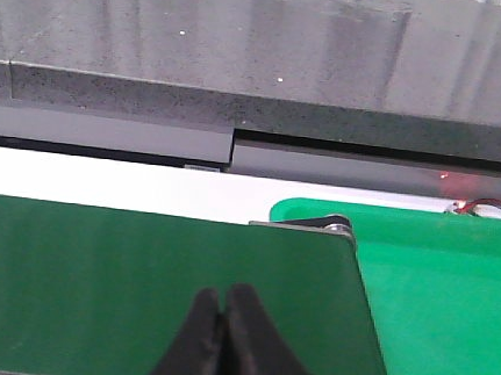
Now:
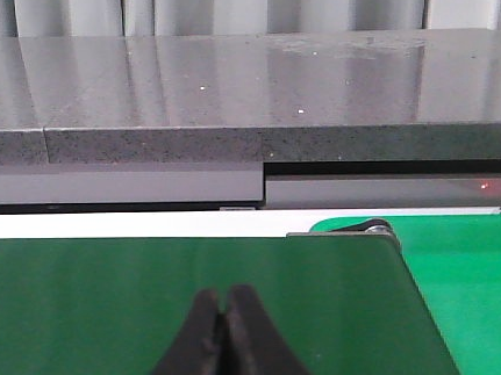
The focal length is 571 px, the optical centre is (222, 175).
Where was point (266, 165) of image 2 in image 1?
[237, 131]
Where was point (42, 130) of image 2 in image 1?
[8, 63]
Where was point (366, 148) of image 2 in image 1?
[339, 128]
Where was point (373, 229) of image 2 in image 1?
[333, 227]
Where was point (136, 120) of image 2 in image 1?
[109, 64]
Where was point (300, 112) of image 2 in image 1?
[279, 80]
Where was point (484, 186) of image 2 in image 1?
[443, 176]
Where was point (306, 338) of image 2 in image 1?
hidden
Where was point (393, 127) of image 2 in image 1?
[368, 111]
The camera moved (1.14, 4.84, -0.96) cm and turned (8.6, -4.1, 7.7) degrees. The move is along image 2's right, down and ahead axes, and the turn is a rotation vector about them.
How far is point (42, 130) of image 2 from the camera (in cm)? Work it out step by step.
Same point in image 1: (8, 63)
Lens distortion: small
With the camera's turn undone = (8, 63) rotated by (-8.6, 4.1, -7.7) degrees = (49, 177)
Parallax in y = 177 - 130 = 47 px
Pixels from centre = 177 - 175 = 2 px
Depth = (focal length * move down - pixels from centre * move ahead) / parallax = (571 * 4.84 - 2 * (-0.96)) / 47 = (2763.64 - (-1.92)) / 47 = 2765.56 / 47 = 58.8 cm
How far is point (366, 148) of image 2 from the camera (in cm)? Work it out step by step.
Same point in image 1: (339, 128)
Lens distortion: small
With the camera's turn undone = (339, 128) rotated by (-8.6, 4.1, -7.7) degrees = (380, 195)
Parallax in y = 195 - 148 = 47 px
Pixels from centre = 195 - 175 = 20 px
Depth = (focal length * move down - pixels from centre * move ahead) / parallax = (571 * 4.84 - 20 * (-0.96)) / 47 = (2763.64 - (-19.2)) / 47 = 2782.84 / 47 = 59.2 cm
